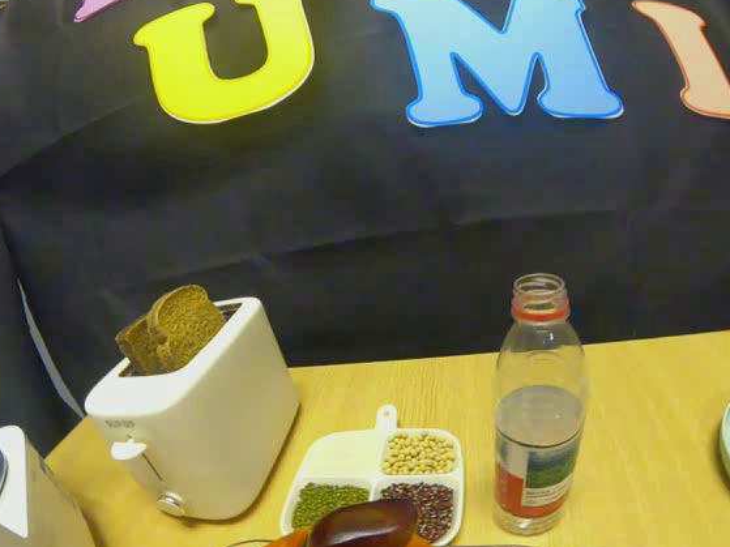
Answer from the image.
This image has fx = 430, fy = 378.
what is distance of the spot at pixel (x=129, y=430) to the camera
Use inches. 10.2 inches, roughly.
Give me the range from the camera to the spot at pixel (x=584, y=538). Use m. Estimated at 0.222 metres.
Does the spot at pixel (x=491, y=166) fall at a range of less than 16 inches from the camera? No.
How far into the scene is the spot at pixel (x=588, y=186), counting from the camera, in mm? The depth is 528 millimetres.
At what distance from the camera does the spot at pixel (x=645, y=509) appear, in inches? That's 8.9 inches.
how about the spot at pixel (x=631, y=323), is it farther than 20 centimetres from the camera Yes.
